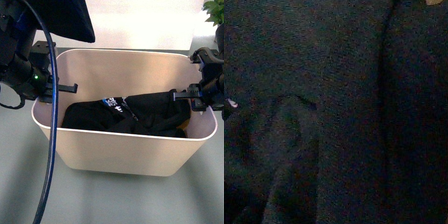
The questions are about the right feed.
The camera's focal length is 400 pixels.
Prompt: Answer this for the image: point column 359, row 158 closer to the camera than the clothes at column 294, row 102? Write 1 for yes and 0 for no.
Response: 1

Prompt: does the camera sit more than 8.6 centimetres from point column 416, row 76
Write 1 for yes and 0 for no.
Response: 1

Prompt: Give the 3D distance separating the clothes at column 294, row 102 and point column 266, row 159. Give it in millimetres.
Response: 32

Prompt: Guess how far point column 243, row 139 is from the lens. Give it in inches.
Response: 8.1

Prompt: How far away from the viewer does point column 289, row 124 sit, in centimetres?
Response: 19.9

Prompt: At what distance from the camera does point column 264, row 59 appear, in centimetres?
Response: 18.9

